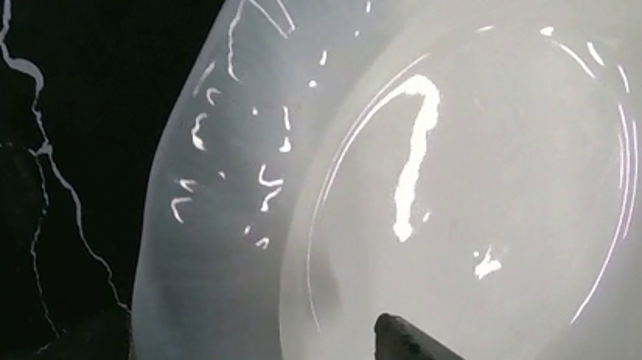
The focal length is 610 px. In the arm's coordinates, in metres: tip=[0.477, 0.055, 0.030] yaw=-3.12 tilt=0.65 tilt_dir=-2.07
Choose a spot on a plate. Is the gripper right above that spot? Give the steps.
Plate: at (456, 180)
Spot straight below the gripper: (249, 326)
Offset right in the picture ≈ 0.057 m
Offset up in the picture ≈ 0.034 m
Picture right, in the arm's axes = (cos(yaw), sin(yaw)) = (cos(-3.12), sin(-3.12)) = (-1.000, -0.022)
Picture up, in the arm's axes = (-sin(yaw), cos(yaw)) = (0.022, -1.000)
Move = offset right * picture right + offset up * picture up = 0.057 * (-1.000, -0.022) + 0.034 * (0.022, -1.000) = (-0.056, -0.035) m
Goal = tip + move = (0.477, 0.055) + (-0.056, -0.035) = (0.421, 0.020) m
Distance to move = sqrt((-0.056)^2 + (-0.035)^2) = 0.066 m
Lined up (within 0.02 m)? 0.066 >= 0.02, so no
